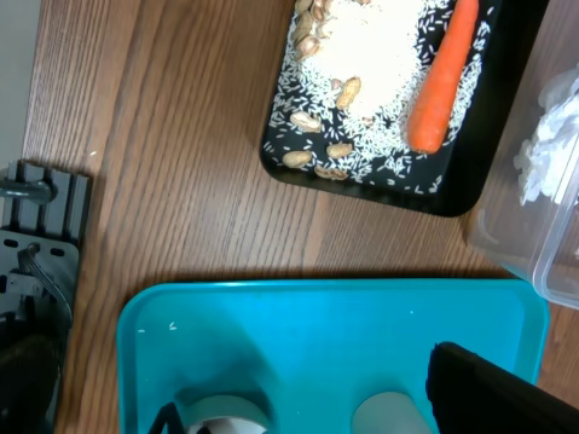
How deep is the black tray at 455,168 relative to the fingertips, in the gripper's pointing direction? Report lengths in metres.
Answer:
0.258 metres.
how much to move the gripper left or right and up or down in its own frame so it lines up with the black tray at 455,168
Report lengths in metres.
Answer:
Right 0.186 metres, down 0.040 metres.
